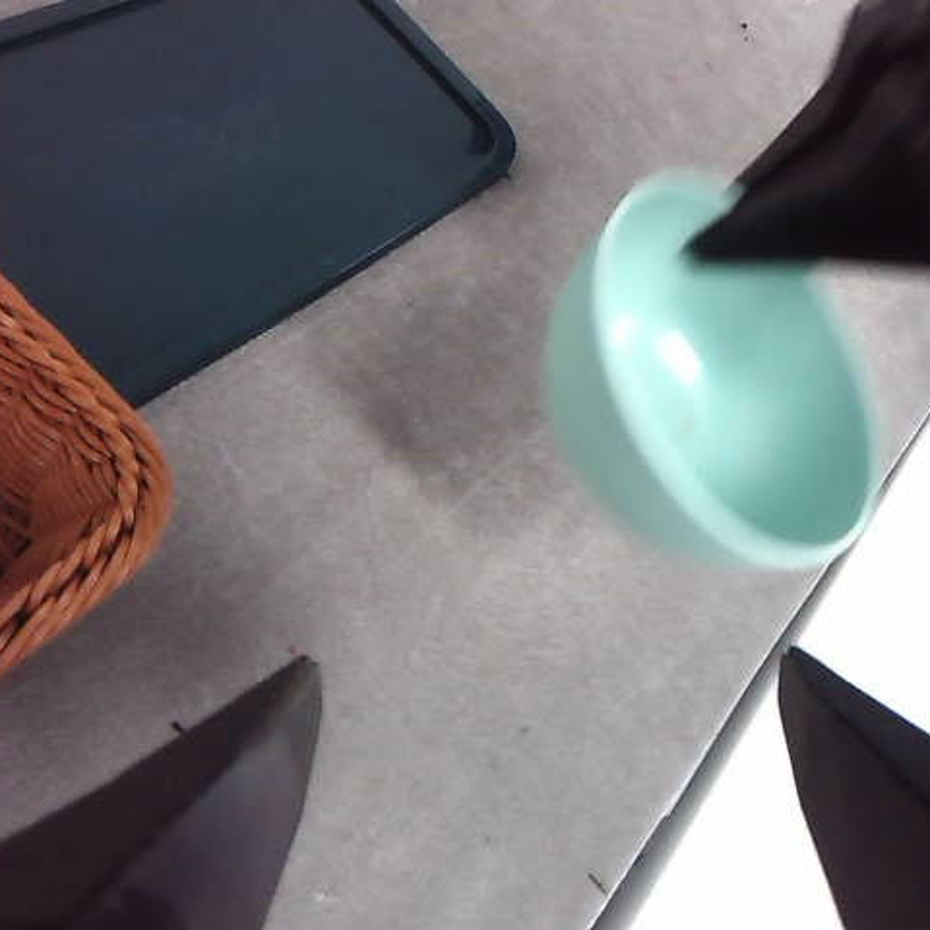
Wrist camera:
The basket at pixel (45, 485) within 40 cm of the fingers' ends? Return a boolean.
True
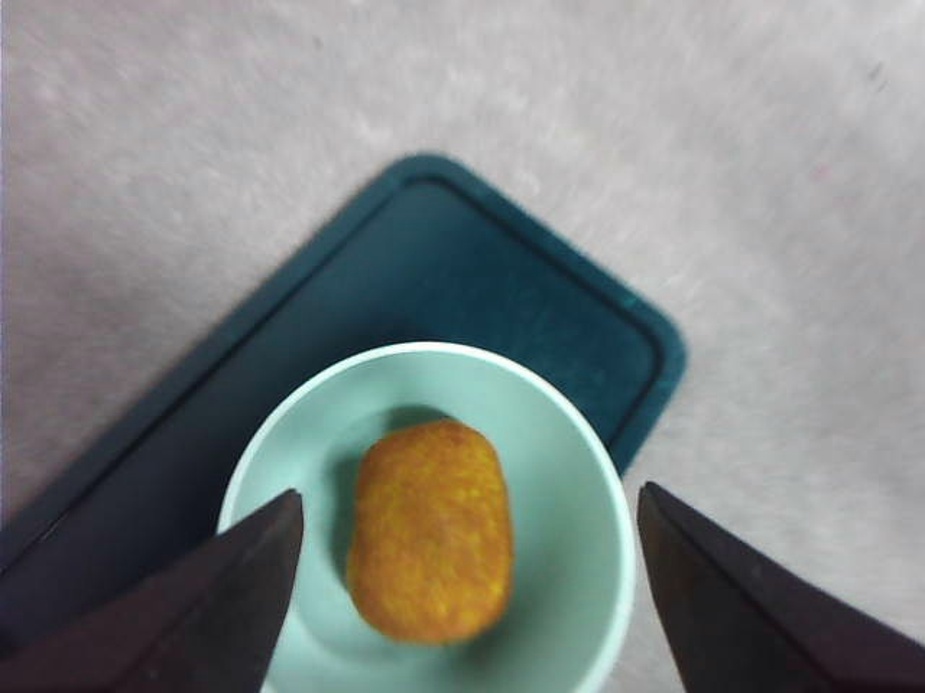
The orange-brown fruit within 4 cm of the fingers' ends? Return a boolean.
False
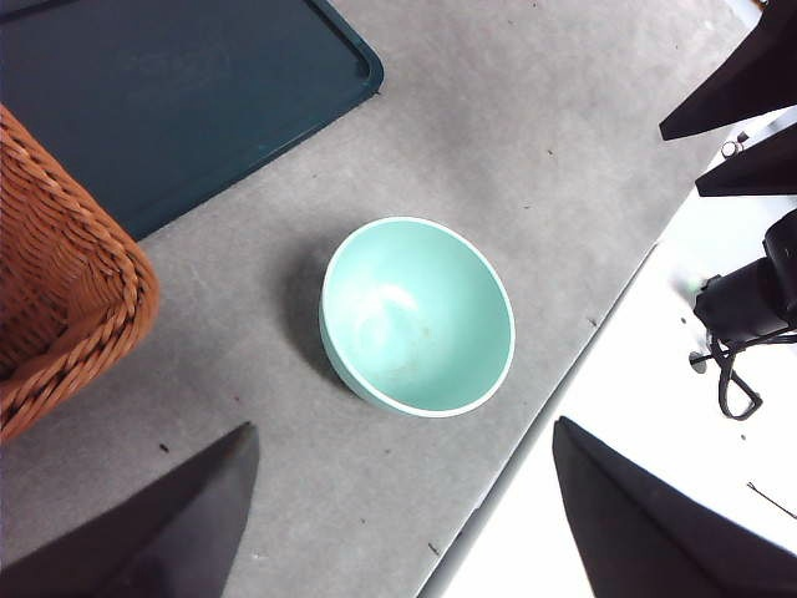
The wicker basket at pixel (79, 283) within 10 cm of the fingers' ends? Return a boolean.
False
